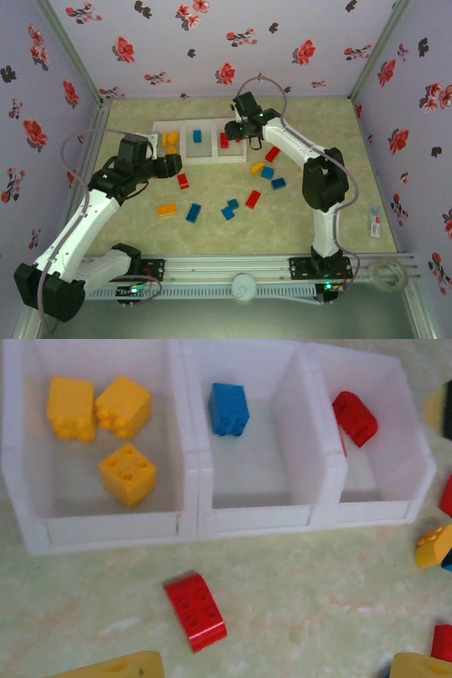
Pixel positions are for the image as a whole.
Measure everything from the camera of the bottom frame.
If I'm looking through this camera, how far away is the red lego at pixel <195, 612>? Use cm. The camera is 27.6 centimeters from the red lego at pixel <195, 612>.
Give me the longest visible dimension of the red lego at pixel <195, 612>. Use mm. Best guess, 62 millimeters.
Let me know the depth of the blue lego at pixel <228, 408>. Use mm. The camera is 327 millimeters from the blue lego at pixel <228, 408>.
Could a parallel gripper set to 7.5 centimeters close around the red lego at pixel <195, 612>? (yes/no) yes
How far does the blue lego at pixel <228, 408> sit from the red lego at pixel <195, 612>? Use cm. Just about 19.7 centimeters.
